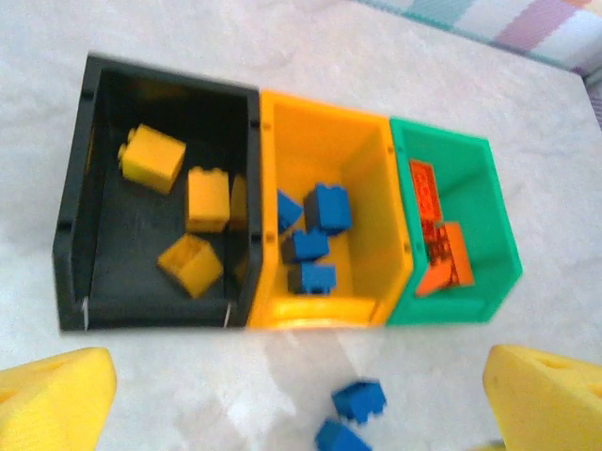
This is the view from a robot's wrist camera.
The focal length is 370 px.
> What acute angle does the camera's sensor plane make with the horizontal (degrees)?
30
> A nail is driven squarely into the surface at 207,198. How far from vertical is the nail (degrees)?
1
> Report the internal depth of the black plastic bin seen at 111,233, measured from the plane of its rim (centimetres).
7.6
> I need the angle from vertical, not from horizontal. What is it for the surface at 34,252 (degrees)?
90
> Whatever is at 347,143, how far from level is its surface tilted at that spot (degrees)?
85
